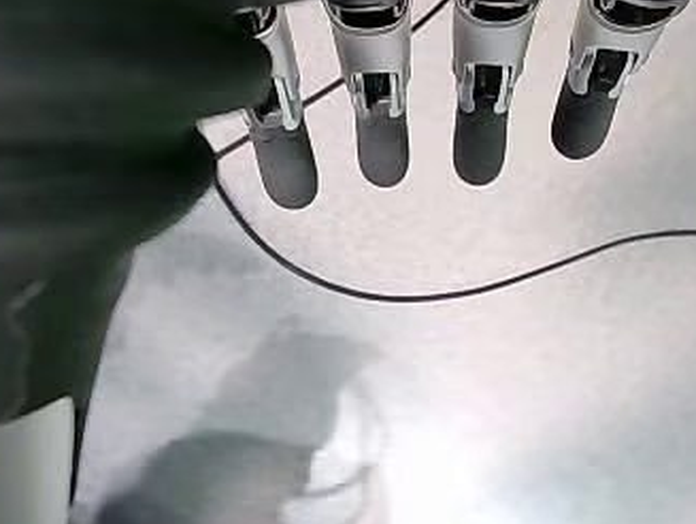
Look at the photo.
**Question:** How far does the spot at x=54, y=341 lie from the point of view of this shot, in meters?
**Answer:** 0.061

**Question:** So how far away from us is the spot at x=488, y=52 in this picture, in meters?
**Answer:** 0.145

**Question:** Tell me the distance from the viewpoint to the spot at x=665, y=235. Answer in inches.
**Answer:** 21.3

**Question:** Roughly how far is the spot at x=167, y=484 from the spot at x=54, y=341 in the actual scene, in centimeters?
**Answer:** 46.8

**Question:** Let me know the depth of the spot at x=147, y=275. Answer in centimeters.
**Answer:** 52.7

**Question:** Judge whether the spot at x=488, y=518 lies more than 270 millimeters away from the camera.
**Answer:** yes

